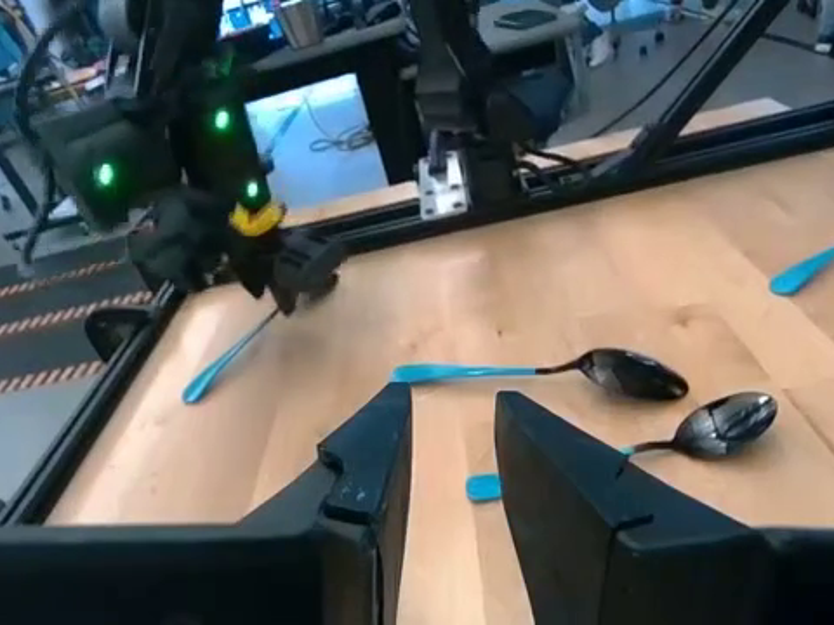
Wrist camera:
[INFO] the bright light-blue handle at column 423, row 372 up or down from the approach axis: down
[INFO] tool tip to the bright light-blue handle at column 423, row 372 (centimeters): 30
